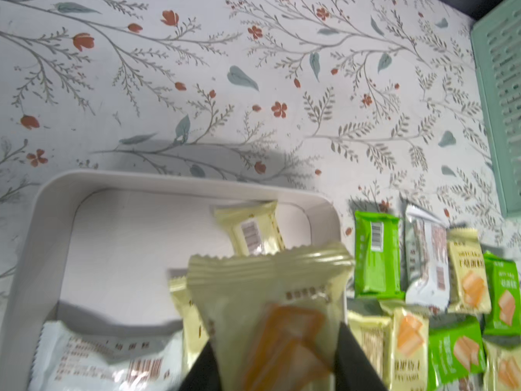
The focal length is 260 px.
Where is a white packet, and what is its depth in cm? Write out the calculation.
Position in the image: (425, 231)
Opposite edges: (404, 258), (447, 257)
Size in pixels = √((447 - 404)² + (258 - 257)²) = 43 px
Physical size ≈ 4.3 cm
Depth = focal length × physical size / size in pixels = 260 × 4.3 / 43 = 26.0 cm
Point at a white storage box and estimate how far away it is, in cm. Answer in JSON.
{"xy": [117, 226], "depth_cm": 19.2}
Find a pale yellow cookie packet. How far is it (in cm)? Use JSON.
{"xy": [248, 223], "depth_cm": 20.6}
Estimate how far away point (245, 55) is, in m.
0.26
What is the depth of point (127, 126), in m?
0.21
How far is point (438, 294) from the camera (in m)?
0.25
